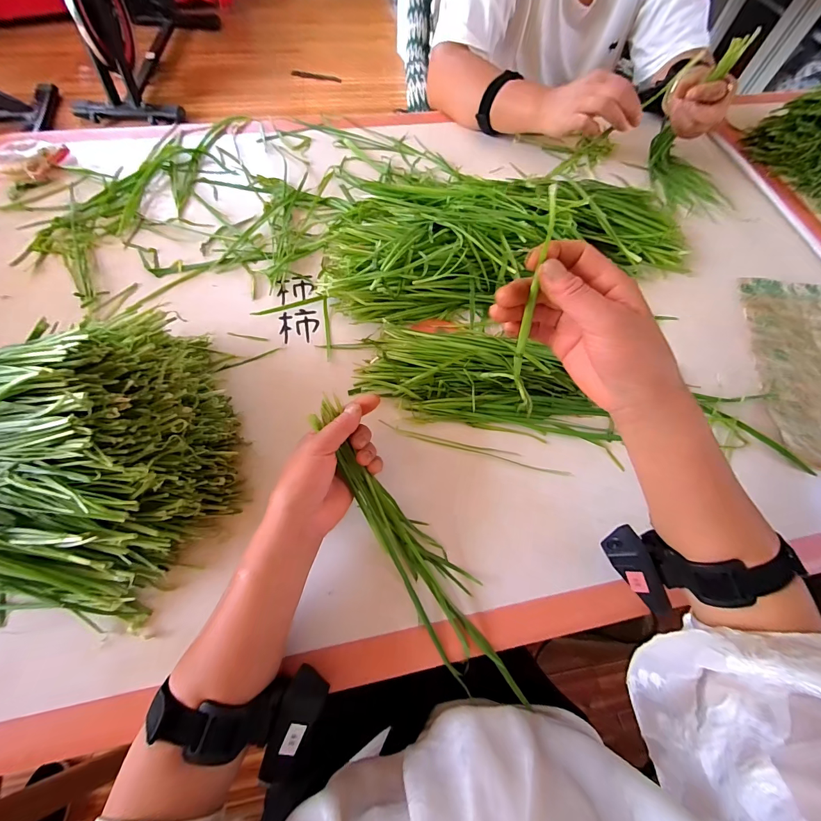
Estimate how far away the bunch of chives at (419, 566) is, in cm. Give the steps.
Opposite edges: (325, 398), (526, 703)
Actual size ≈ 33.8 cm
Apparent size = √((526 − 325)² + (703 − 398)²) = 365 px
Focal length ≈ 360 px
Depth = focal length × actual size / apparent size = 360 × 33.8 / 365 = 33.3 cm
